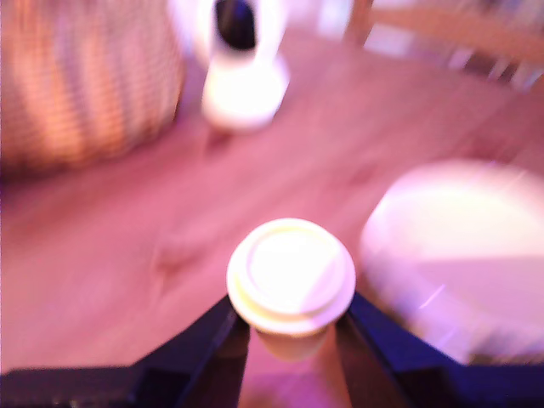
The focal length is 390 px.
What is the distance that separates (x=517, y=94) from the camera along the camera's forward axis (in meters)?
0.421

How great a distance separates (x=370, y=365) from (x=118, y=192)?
269mm

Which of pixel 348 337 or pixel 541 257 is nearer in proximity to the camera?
pixel 348 337

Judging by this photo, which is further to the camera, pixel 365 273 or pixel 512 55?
pixel 512 55

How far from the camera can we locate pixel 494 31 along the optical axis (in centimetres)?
49.9

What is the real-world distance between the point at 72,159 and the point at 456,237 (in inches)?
11.22

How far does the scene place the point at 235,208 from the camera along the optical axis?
11.56 inches

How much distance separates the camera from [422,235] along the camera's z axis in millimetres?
186

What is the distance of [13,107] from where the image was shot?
0.884 ft

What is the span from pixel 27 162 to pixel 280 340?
0.945 feet

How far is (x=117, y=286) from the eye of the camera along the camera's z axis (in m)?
0.242

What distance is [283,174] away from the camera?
1.063 ft

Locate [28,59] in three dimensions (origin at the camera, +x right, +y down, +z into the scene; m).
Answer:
(-0.160, -0.096, 0.256)

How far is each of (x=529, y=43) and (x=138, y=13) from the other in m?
0.461

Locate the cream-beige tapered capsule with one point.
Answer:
(290, 276)

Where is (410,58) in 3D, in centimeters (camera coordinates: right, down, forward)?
(18.3, -19.1, 50.7)

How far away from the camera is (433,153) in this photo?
0.340 metres

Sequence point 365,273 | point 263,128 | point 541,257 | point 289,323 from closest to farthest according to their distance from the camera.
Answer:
point 289,323
point 541,257
point 365,273
point 263,128
